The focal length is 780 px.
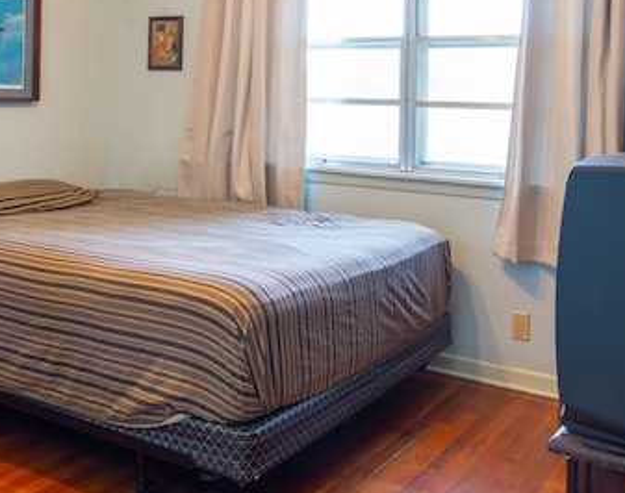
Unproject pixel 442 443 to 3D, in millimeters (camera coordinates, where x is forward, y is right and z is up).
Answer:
(2893, 477, -717)

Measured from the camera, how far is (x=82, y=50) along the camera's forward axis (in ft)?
14.5

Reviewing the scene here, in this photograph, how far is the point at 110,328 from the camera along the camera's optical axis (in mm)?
2436

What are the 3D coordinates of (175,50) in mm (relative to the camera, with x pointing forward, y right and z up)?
(4321, -759, 1089)

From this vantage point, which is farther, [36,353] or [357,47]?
[357,47]

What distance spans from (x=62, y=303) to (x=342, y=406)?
96 centimetres

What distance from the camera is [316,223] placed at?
11.0 feet

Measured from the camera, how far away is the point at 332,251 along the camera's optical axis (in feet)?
9.13

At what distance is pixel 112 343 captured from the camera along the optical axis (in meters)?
2.43

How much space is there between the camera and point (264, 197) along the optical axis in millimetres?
3891

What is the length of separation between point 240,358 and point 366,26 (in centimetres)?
213

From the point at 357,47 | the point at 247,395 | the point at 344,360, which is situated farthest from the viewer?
the point at 357,47

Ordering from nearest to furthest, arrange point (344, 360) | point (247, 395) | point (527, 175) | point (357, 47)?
1. point (247, 395)
2. point (344, 360)
3. point (527, 175)
4. point (357, 47)

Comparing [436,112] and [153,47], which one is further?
[153,47]

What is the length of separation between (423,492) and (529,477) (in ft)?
1.23

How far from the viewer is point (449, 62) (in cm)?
354

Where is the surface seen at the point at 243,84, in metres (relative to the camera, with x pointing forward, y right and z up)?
(3.87, -0.34, 0.81)

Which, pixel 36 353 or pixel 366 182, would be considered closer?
pixel 36 353

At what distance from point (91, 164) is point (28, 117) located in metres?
0.48

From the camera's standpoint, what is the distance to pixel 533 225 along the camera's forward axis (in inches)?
128

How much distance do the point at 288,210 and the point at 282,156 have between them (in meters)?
0.33

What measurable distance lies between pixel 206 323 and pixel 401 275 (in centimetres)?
96

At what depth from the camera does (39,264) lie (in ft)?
8.84
